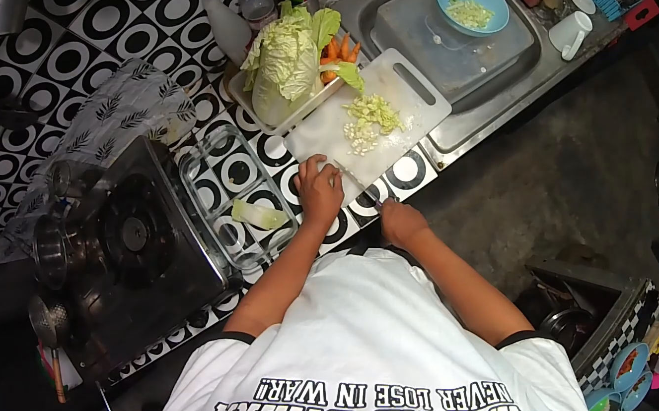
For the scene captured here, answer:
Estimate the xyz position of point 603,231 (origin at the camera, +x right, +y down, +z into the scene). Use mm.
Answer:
(1681, 174, 1314)

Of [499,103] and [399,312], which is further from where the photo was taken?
[499,103]

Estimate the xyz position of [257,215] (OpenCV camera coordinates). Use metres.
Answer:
(-0.154, 0.022, 0.640)

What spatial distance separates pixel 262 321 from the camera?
380mm

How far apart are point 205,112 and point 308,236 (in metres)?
0.40

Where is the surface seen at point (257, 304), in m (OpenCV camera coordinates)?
(-0.101, 0.137, 0.400)

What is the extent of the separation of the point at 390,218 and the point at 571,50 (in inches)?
26.51

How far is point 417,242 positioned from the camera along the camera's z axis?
50.1 centimetres

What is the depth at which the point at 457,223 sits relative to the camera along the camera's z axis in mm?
1406

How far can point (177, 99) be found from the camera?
64.6cm

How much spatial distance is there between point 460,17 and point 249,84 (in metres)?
0.49

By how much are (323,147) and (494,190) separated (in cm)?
110.1

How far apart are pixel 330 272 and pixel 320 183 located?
17.5 centimetres

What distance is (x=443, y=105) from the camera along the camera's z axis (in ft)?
1.95

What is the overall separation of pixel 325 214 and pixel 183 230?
278 millimetres

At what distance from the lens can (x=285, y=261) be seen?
1.553ft

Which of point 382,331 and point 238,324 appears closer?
point 382,331

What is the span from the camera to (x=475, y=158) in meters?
1.40

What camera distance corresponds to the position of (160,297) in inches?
23.00

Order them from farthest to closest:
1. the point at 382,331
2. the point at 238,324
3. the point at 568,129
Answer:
1. the point at 568,129
2. the point at 238,324
3. the point at 382,331

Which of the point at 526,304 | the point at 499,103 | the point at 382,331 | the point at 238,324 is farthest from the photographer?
the point at 526,304

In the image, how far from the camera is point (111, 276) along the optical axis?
0.56m

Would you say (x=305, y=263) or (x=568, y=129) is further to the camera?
(x=568, y=129)
